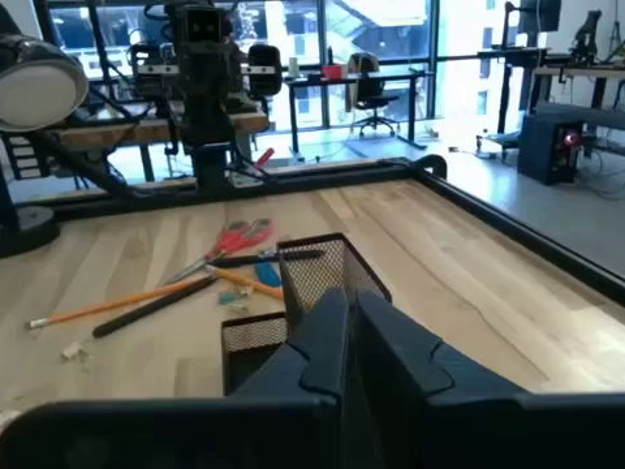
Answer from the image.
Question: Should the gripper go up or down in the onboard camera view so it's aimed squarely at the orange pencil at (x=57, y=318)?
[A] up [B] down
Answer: [B]

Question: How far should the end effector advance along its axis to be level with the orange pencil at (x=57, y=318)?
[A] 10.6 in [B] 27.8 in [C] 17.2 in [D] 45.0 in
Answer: [A]

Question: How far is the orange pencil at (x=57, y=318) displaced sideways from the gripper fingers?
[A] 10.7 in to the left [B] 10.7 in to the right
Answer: [A]

